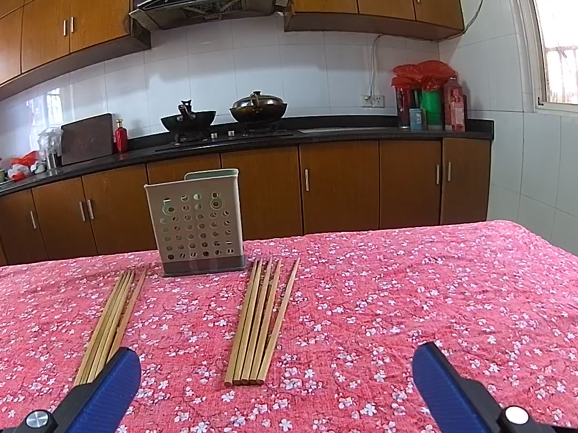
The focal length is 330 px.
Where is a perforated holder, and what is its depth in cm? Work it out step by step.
Pixel: (196, 222)
Opposite edges: (153, 226), (241, 218)
Apparent span = sqrt((241 - 153)^2 + (226 - 218)^2) = 88 px
Real span: about 13.0 cm
Distance from the camera = focal length * real span / apparent span = 330 * 13.0 / 88 = 48.8 cm
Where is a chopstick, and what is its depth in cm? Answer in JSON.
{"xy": [282, 310], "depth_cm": 36.9}
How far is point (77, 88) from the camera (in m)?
1.782
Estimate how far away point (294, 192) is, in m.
1.615
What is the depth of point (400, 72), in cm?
182.2
